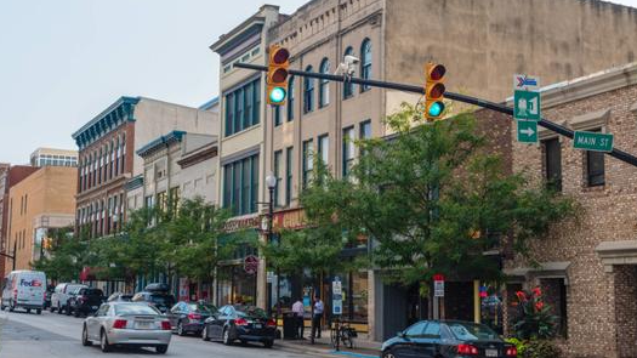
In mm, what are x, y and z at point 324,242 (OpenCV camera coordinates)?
(198, 2074, 29411)

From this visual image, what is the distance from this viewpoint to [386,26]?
33.9 meters

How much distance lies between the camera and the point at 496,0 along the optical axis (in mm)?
36209

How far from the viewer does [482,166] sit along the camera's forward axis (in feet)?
76.9

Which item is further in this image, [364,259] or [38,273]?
[38,273]

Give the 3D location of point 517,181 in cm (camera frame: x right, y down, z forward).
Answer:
(523, 6, 2358)

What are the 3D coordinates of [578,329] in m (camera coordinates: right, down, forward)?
(6.84, 3.96, 23.71)

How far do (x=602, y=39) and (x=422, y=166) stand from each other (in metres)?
18.8

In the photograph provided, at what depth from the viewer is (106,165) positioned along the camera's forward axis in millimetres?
71868

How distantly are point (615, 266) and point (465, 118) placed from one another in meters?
5.51

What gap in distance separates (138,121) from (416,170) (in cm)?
4677

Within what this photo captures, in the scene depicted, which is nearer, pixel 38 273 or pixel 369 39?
pixel 369 39

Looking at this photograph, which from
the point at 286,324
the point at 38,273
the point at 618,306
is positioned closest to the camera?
the point at 618,306

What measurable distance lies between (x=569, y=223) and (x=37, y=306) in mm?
39480

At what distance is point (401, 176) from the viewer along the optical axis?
23552 mm

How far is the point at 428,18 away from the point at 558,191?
39.3 feet

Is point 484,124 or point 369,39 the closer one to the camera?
point 484,124

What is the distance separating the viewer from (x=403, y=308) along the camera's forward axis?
32.7 metres

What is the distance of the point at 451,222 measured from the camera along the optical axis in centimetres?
2241

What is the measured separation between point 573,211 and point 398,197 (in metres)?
4.64

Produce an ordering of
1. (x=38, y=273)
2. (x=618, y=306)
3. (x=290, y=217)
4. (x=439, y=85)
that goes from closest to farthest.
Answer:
(x=439, y=85)
(x=618, y=306)
(x=290, y=217)
(x=38, y=273)

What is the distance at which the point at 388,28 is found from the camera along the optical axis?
111 ft

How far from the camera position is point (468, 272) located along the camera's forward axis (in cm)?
2447
